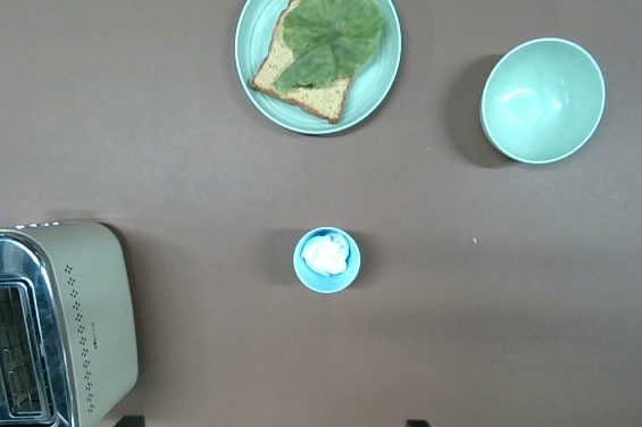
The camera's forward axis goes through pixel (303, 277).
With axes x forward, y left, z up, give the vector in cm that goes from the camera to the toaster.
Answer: (44.1, 25.9, -1.2)
